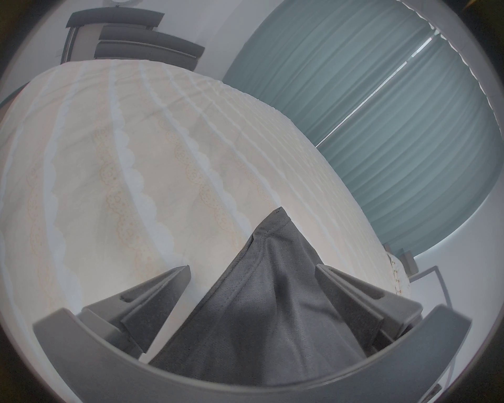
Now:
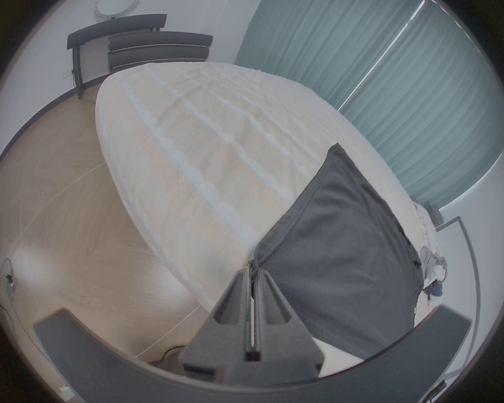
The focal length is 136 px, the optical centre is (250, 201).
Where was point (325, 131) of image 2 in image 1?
[277, 173]
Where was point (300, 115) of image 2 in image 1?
[229, 141]
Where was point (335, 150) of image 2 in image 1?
[270, 230]
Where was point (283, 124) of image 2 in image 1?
[139, 161]
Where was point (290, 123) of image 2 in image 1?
[172, 158]
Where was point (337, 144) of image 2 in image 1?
[283, 209]
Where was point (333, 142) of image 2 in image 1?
[283, 199]
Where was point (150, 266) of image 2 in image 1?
out of view
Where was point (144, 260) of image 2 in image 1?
out of view
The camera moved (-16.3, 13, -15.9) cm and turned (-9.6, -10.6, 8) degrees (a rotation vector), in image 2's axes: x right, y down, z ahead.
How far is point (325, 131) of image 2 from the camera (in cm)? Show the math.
Match in image 1: (277, 173)
Lens distortion: too large to triangulate
Estimated depth ≈ 38.4 cm
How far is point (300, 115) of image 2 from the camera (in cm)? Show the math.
Match in image 1: (229, 141)
Lens distortion: too large to triangulate
Estimated depth ≈ 36.0 cm
